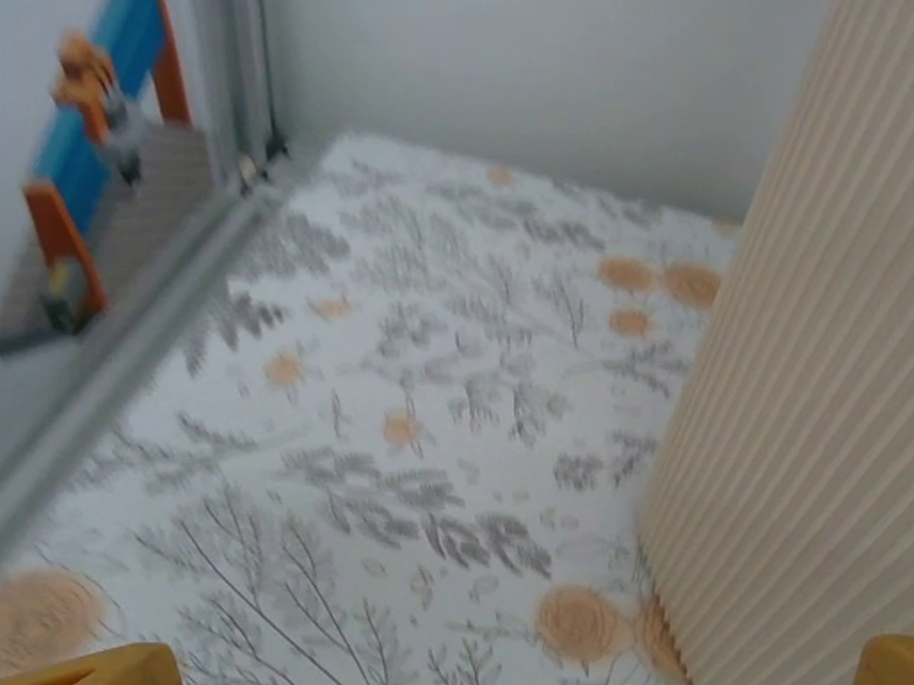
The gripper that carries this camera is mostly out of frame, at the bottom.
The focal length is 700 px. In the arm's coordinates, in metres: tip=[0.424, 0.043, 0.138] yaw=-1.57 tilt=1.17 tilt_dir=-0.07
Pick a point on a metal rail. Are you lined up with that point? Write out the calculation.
Metal rail: pixel (102, 379)
Spot straight below the gripper: below the picture
Error right in the picture ≈ -0.155 m
Error up in the picture ≈ 0.174 m
Picture right, in the arm's axes = (cos(yaw), sin(yaw)) = (cos(-1.57), sin(-1.57)) = (0.001, -1.000)
Picture up, in the arm's axes = (-sin(yaw), cos(yaw)) = (1.000, 0.001)
Move = error right × picture right + error up × picture up = -0.155 × (0.001, -1.000) + 0.174 × (1.000, 0.001) = (0.174, 0.155) m
Target = tip + move = (0.424, 0.043) + (0.174, 0.155) = (0.598, 0.198) m
Length of the move = √(0.174² + 0.155²) = 0.233 m
Lined up (within 0.02 m)? 0.233 ≥ 0.02, so no
